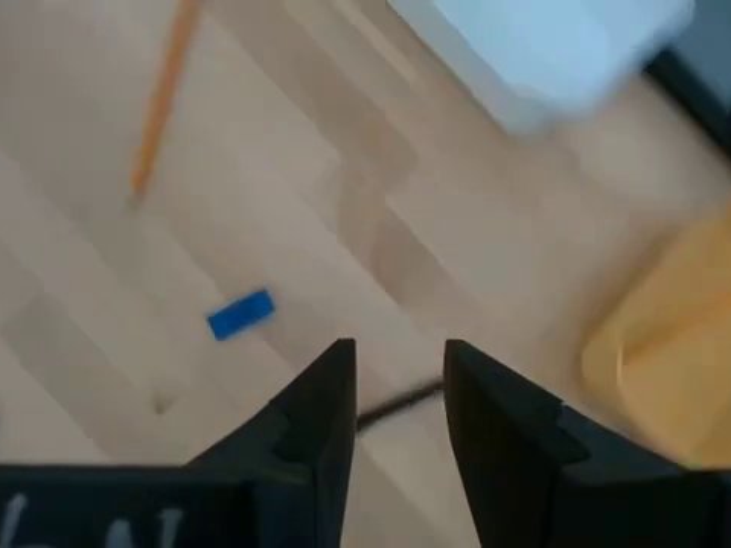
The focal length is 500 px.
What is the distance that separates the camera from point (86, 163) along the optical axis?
374 mm

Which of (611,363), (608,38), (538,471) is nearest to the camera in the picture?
(538,471)

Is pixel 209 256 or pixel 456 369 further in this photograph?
pixel 209 256

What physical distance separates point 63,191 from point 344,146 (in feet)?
0.715

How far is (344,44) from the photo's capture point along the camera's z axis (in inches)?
15.59

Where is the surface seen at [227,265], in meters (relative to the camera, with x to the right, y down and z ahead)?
(-0.105, -0.006, 0.377)

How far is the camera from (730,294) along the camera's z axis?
0.397 meters

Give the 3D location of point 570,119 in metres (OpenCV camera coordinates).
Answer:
(0.168, -0.127, 0.405)

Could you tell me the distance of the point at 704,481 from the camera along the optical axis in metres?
0.040

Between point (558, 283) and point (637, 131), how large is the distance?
0.477 feet

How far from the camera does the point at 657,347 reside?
0.392m

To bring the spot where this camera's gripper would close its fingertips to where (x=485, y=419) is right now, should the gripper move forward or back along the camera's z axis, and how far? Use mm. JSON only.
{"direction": "back", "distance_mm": 23}

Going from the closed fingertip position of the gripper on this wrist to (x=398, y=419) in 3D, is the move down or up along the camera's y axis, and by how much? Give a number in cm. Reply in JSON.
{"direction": "down", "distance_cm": 9.3}

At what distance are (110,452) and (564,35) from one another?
19.01 inches

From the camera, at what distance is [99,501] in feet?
0.113

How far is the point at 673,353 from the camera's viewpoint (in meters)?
0.392

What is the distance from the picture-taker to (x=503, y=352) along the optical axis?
0.387 meters

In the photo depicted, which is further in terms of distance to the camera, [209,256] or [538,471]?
[209,256]

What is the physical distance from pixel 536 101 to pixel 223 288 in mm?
266

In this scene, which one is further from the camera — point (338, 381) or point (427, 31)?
point (427, 31)

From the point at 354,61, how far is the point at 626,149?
23.5 cm

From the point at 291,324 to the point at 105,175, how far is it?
0.599 ft

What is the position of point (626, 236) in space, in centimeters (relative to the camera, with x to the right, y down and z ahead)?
(21.2, -3.0, 40.1)

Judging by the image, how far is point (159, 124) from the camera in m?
0.380

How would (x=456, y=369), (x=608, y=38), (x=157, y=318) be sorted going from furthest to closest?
1. (x=608, y=38)
2. (x=157, y=318)
3. (x=456, y=369)

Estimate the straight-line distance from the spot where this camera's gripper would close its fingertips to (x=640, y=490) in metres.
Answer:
0.064

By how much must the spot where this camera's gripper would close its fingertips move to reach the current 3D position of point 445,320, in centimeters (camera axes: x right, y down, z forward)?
(5.2, 1.8, 27.6)
